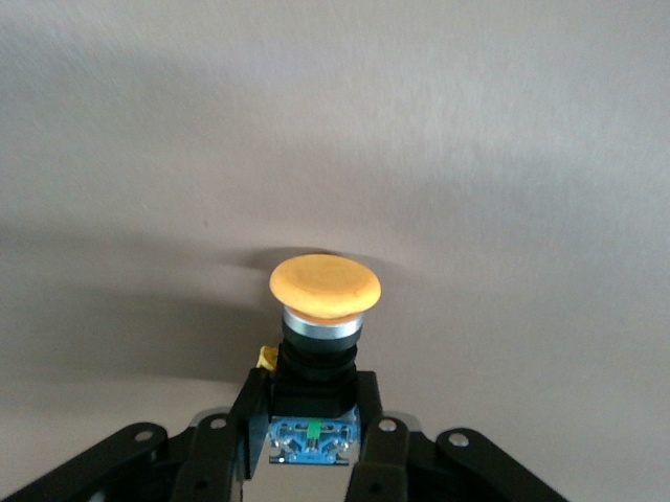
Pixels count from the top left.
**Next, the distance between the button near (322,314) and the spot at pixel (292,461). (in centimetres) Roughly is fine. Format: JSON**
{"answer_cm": 6}

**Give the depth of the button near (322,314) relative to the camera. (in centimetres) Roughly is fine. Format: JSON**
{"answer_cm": 13}

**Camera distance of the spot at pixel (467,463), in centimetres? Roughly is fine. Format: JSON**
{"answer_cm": 10}

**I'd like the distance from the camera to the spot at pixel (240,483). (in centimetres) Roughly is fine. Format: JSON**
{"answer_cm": 11}

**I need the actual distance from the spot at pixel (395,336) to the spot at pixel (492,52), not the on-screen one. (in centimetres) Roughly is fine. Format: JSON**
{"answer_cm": 12}

